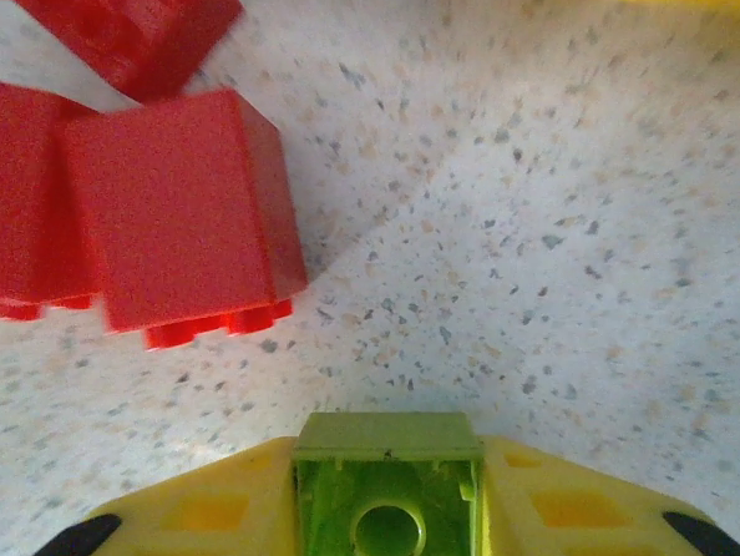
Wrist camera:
How much distance separates the camera from the speckled bench seen at (541, 228)? Answer in centimetres. Leave out the unit.
Answer: 11.2
Find the distance between the lime green lego seen at (385, 458) and the camera. Answer in centimetres. Leave out the unit.
Answer: 7.7
Between pixel (566, 524) and pixel (614, 377), which is nearer the lens?
Answer: pixel (566, 524)
In this image, is pixel (465, 186) over 20 cm away from the camera?
Answer: no
So is pixel (538, 109) further from the camera than 7.9 cm, would you say?
Answer: yes
